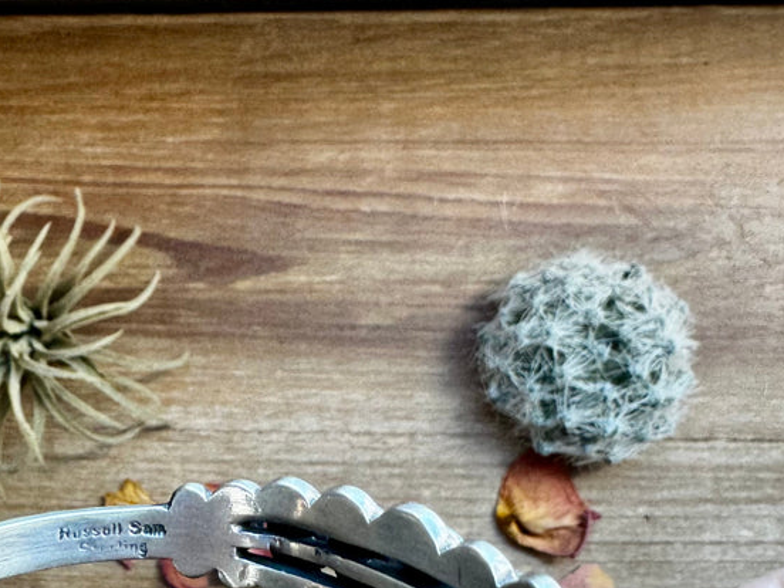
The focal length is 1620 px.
lens-to-dried rose petal at pixel (543, 507) distance: 12.5 inches
the dried rose petal at pixel (543, 507) aperture needed: 0.8 inches
true distance the dried rose petal at pixel (543, 507) to the round cactus ball at pixel (588, 357): 1.2 inches
the round cactus ball depth value: 12.4 inches
distance camera to the spiky tillandsia at pixel (26, 345): 12.8 inches
estimated width of the round cactus ball: 1.7 inches
